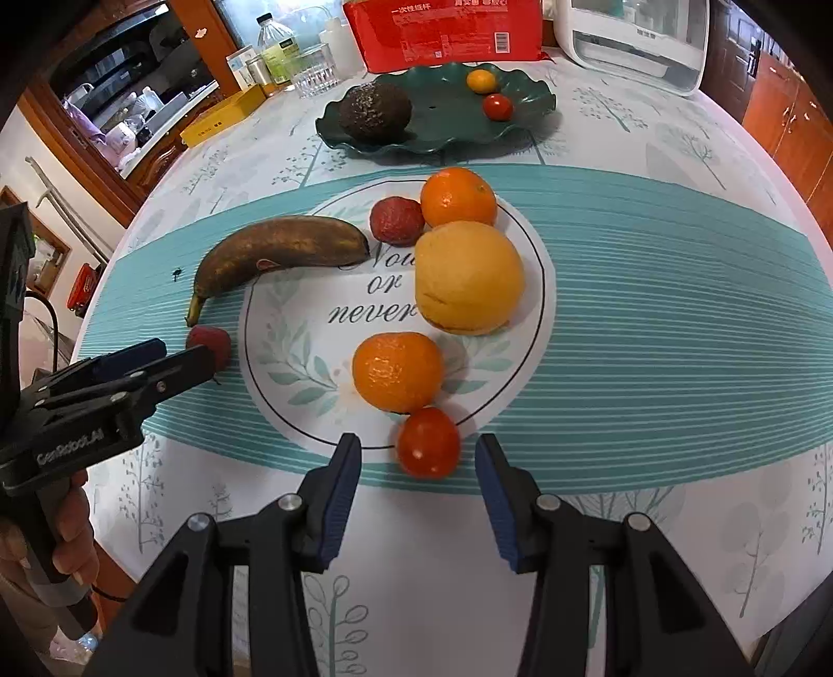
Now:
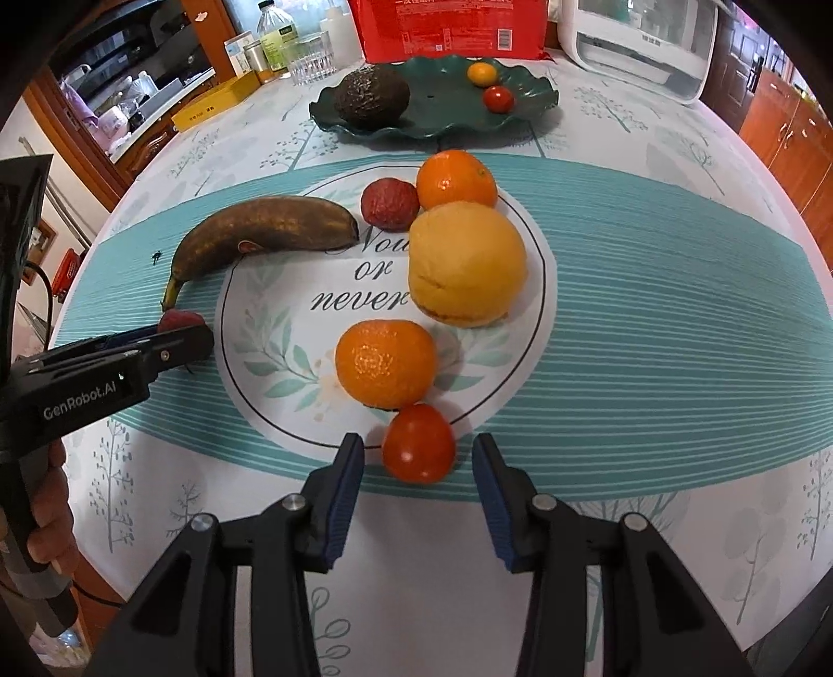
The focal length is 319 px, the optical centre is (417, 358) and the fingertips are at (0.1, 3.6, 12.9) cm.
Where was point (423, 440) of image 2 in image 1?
[432, 440]
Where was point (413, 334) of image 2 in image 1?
[420, 346]
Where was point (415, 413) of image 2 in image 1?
[424, 415]
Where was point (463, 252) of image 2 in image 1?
[462, 271]
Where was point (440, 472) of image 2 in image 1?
[448, 468]
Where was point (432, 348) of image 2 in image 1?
[438, 358]
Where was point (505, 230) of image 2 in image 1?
[502, 248]
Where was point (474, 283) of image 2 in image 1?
[473, 299]
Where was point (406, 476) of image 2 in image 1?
[417, 472]
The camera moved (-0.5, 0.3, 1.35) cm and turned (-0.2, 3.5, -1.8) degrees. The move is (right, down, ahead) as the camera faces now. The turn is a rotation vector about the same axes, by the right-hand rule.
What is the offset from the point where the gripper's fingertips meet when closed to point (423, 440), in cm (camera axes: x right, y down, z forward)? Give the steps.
In image 1: (432, 440)
Lens distortion: small
With the camera's turn undone = (432, 440) rotated by (0.2, -3.5, 1.8) degrees = (410, 439)
Disparity in x = 410 - 423 = -13 px
Pixels from centre = 410 - 417 = -7 px
Depth = (focal length * move right - pixels from centre * move ahead) / disparity = (319 * (-0.5) - (-7) * 1.35) / (-13) = (-159.5 - (-9.45)) / (-13) = -150.05 / (-13) = 11.5 cm
Right of the camera = (x - centre x) * depth / focal length = (423 - 417) * 11.5 / 319 = 0.2 cm
Down from the camera = (y - centre y) * depth / focal length = (440 - 358) * 11.5 / 319 = 3.0 cm
Offset = (right, down, depth) - fingertips = (0.2, 3.0, 11.5) - (0.1, 3.6, 12.9) = (0.1, -0.6, -1.4) cm
Would closing now pinch that exact spot? yes
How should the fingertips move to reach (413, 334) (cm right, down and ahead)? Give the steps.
In image 1: (420, 346)
Lens distortion: small
With the camera's turn undone = (420, 346) rotated by (0.2, -3.5, 1.8) degrees = (401, 345)
Disparity in x = 401 - 413 = -12 px
Pixels from centre = 401 - 417 = -16 px
Depth = (focal length * move right - pixels from centre * move ahead) / disparity = (319 * (-0.5) - (-16) * 1.35) / (-12) = (-159.5 - (-21.6)) / (-12) = -137.9 / (-12) = 11.5 cm
Right of the camera = (x - centre x) * depth / focal length = (413 - 417) * 11.5 / 319 = -0.1 cm
Down from the camera = (y - centre y) * depth / focal length = (334 - 358) * 11.5 / 319 = -0.9 cm
Offset = (right, down, depth) - fingertips = (-0.1, -0.9, 11.5) - (0.1, 3.6, 12.9) = (-0.2, -4.5, -1.4) cm
Would closing now pinch that exact spot? no
